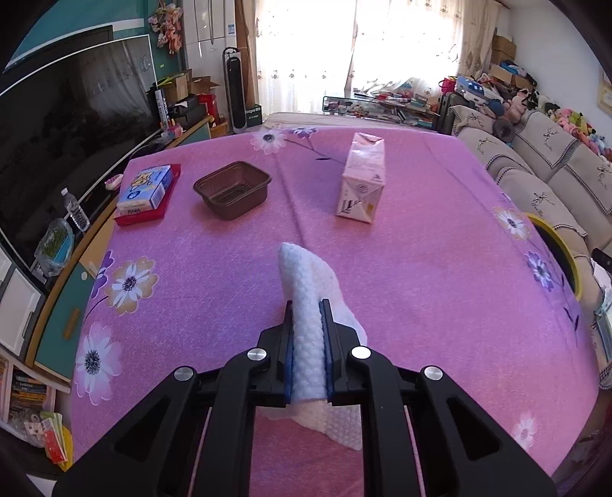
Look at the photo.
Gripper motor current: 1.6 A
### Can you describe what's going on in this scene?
A black two-fingered gripper holds a white, textured cloth over a table with a pink floral cover. A brown tray, a carton and a small box on a red tray sit on the table. Around it is a living room with a large dark screen, a sofa, stuffed toys and a bright curtained window.

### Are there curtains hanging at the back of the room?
Yes, there are.

### Check whether the distance from the camera to pixel x=189, y=286 exceeds 30 centimetres. Format: JSON
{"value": false}

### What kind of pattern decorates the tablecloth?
It has large flowers in white and purple shades, some with dark stems.

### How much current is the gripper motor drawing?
1.6 A

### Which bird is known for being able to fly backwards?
The hummingbird.

### Depth of the point at pixel x=306, y=283 from the viewer? Measure in centimeters. Format: JSON
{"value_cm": 11.1}

